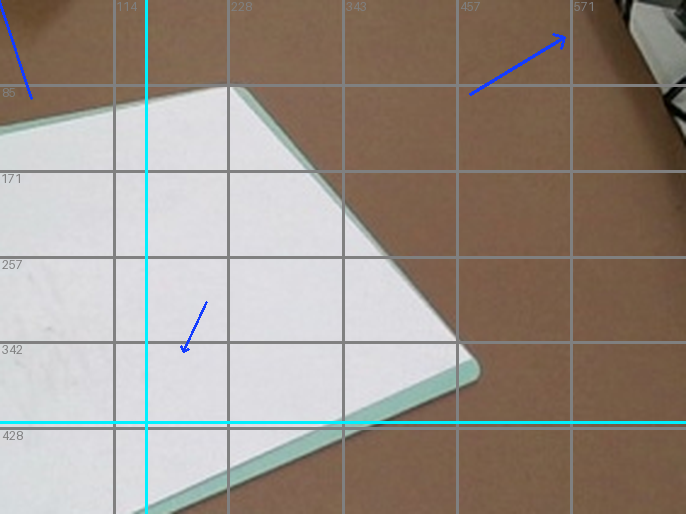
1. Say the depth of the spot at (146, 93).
50.8 centimetres.
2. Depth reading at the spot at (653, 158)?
60.6 centimetres.
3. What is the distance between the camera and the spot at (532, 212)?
53.0 centimetres.
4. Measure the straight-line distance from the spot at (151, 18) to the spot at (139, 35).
2.1 centimetres.
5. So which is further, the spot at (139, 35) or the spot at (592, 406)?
The spot at (139, 35).
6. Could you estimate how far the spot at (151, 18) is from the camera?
56.0 centimetres.
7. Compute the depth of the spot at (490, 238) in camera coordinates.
50.4 centimetres.
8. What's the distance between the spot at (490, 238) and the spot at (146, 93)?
20.1 centimetres.
